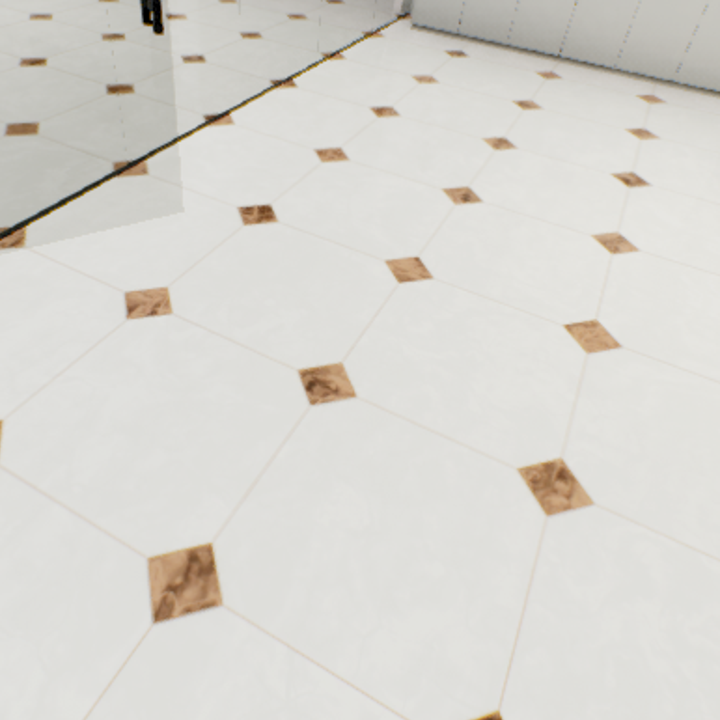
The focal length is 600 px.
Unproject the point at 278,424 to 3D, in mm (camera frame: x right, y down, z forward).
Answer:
(-255, 187, 1857)

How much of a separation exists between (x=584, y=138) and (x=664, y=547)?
2.78 metres

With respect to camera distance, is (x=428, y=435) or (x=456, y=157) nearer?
(x=428, y=435)

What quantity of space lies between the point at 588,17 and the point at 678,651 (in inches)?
180

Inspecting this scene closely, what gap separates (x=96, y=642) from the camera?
4.51 feet

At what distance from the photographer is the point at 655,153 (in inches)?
143

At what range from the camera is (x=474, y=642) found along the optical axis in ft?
4.92

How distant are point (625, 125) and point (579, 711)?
3.64 meters

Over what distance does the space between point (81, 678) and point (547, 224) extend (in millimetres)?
2549

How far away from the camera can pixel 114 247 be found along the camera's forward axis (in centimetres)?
237

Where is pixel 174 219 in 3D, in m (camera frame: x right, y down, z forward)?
(-0.83, -0.64, 2.56)

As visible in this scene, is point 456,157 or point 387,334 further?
point 456,157

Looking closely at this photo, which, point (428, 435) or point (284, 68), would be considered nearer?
point (428, 435)

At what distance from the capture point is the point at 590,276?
2622 mm

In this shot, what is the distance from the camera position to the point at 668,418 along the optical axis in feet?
6.85

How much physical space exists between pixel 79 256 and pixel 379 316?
123 centimetres

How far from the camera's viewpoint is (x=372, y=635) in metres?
1.48

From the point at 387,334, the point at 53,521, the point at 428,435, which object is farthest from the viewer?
the point at 387,334

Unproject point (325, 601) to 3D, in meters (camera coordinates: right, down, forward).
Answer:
(-0.09, 0.57, 1.51)

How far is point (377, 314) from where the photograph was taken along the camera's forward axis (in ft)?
7.46

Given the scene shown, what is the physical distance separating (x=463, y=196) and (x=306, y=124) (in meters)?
1.11

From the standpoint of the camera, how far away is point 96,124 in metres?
3.12

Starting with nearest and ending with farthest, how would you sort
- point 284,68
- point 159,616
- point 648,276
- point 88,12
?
point 159,616
point 648,276
point 284,68
point 88,12
